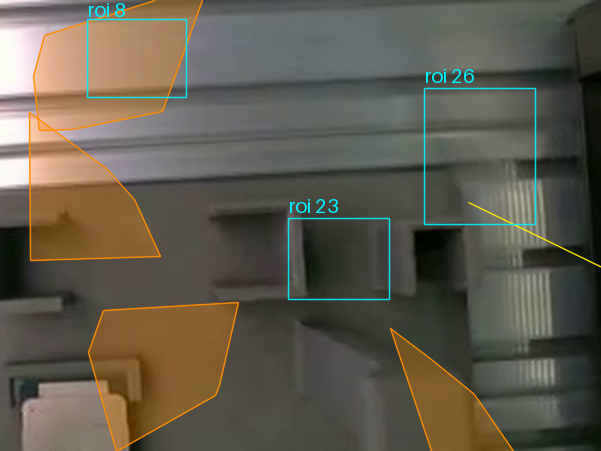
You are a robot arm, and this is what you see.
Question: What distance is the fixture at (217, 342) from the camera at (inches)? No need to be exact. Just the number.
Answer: 14

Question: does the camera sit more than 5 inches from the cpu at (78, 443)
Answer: yes

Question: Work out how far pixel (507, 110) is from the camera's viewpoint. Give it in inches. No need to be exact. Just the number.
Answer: 16

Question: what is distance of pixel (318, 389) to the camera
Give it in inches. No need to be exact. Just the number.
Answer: 13

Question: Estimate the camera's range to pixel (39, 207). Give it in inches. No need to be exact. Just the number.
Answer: 14

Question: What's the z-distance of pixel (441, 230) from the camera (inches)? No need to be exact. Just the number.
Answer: 14

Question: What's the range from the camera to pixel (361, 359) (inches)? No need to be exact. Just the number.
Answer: 11

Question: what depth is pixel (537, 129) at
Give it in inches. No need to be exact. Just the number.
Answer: 16

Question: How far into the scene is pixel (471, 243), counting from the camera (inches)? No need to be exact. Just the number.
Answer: 14

